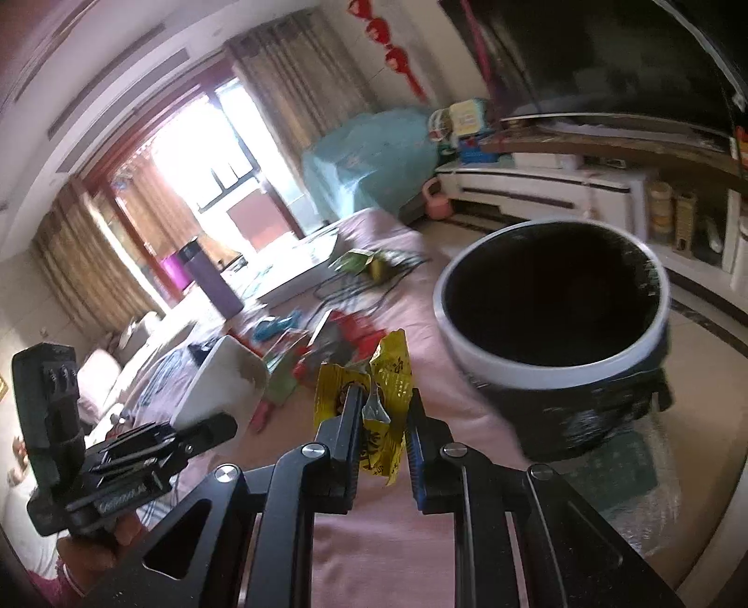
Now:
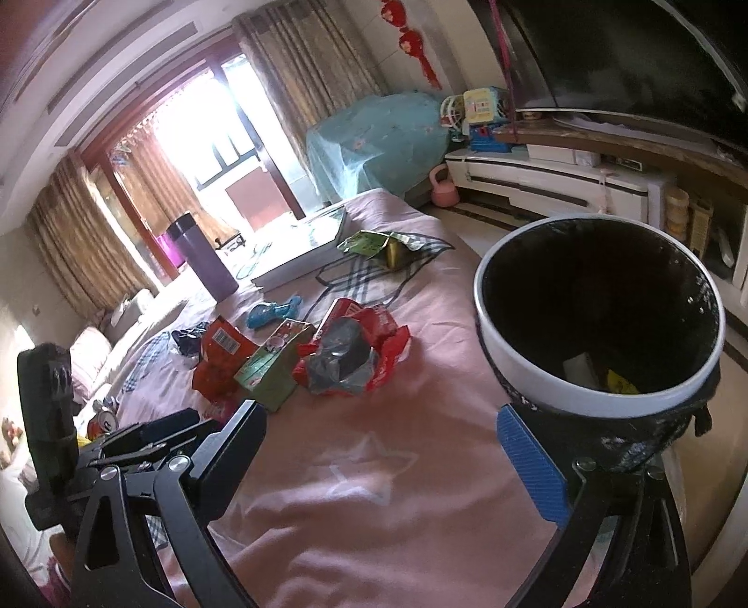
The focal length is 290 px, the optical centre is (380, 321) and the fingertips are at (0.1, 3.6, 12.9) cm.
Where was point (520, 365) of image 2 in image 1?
[467, 351]
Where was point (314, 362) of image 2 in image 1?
[310, 362]
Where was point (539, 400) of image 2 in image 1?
[485, 378]
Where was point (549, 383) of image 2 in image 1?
[492, 364]
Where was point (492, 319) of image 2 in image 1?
[452, 318]
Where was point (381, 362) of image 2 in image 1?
[361, 358]
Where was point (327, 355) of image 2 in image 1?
[319, 356]
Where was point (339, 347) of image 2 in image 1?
[327, 347]
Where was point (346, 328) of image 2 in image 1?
[331, 331]
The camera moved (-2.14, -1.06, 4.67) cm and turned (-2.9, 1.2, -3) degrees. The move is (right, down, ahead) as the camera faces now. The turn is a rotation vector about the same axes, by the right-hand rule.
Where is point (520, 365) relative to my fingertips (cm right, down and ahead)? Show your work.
In image 1: (467, 351)
Lens distortion: too large to triangulate
Depth ≈ 13.6 cm
Right of the camera ≈ 7.2 cm
Down from the camera ≈ 2.2 cm
Offset = (right, down, depth) − fingertips = (7.2, 2.2, 13.6) − (0.1, 3.6, 12.9) = (7.1, -1.4, 0.7) cm
Between the fingers? no
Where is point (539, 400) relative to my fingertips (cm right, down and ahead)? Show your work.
In image 1: (485, 378)
Lens distortion: too large to triangulate
Depth ≈ 13.4 cm
Right of the camera ≈ 8.5 cm
Down from the camera ≈ 4.2 cm
Offset = (right, down, depth) − fingertips = (8.5, 4.2, 13.4) − (0.1, 3.6, 12.9) = (8.4, 0.6, 0.5) cm
Between the fingers? no
